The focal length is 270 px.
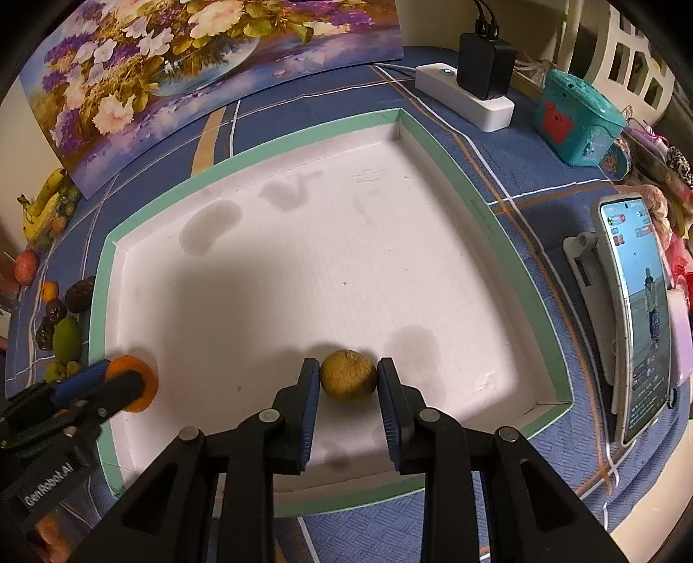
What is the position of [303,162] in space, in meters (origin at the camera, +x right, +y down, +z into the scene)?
(-0.033, -0.107, 0.190)

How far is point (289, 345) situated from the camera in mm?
142

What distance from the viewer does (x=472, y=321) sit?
0.133 metres

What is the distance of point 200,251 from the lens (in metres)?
0.176

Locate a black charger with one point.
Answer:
(485, 65)

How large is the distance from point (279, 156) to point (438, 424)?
0.202 m

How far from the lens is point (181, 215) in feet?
0.630

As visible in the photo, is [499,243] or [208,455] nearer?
[208,455]

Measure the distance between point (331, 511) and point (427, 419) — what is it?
61 mm

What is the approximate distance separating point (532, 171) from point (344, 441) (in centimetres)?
24.5

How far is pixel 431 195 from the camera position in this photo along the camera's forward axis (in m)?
0.165

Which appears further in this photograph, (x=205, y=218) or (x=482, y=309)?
(x=205, y=218)

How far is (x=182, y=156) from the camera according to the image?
23.0 cm

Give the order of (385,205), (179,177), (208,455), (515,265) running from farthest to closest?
(179,177), (385,205), (515,265), (208,455)

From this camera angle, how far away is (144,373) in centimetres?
12.7

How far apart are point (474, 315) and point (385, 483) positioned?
0.326 ft

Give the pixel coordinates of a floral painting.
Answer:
(173, 74)

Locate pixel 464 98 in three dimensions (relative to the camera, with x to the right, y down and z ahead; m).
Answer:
(0.116, -0.193, 0.185)

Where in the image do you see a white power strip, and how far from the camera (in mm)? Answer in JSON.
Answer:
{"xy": [465, 93], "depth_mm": 180}

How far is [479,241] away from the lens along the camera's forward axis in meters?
0.141
